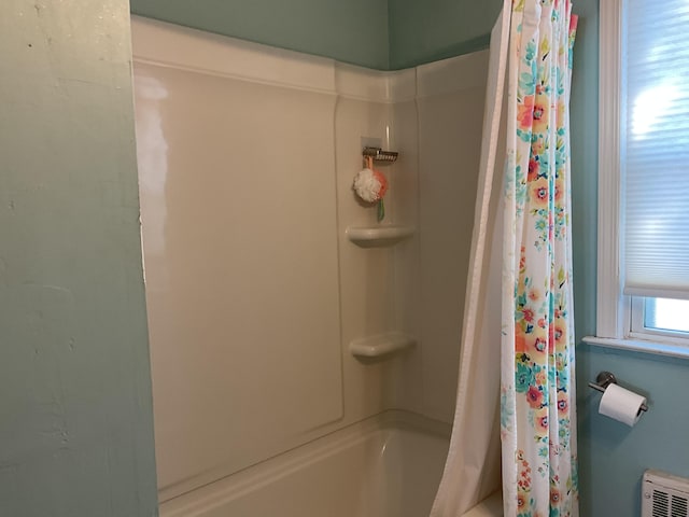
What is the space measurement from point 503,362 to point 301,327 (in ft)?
2.68

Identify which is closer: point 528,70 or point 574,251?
point 528,70

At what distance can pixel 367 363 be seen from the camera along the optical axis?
89.0 inches

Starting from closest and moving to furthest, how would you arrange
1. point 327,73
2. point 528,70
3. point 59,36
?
point 59,36
point 528,70
point 327,73

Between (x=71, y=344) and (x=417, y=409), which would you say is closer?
(x=71, y=344)

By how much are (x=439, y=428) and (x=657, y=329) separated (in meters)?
0.94

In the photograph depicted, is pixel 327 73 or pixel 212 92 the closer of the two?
pixel 212 92

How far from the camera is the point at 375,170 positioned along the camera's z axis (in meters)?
2.22

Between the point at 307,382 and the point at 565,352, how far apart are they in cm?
93

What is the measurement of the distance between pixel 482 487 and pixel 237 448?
2.60 ft

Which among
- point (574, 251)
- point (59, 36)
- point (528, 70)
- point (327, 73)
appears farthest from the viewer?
point (327, 73)

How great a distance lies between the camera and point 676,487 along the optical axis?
1514 mm

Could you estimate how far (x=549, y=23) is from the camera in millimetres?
1444

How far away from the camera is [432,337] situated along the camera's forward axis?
2230 millimetres

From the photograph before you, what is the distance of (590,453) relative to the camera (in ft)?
5.68

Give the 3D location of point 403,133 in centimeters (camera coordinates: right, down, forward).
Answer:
(24, -52, 228)

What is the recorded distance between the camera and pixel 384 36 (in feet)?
7.54

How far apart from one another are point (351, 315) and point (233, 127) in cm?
86

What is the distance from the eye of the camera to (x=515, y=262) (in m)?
1.42

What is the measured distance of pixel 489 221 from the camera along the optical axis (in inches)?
59.1

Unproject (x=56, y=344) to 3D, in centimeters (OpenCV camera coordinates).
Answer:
(-38, 11, 73)

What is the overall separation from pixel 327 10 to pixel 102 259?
1628mm

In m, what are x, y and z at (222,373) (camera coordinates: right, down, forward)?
(-0.40, 0.37, 1.79)
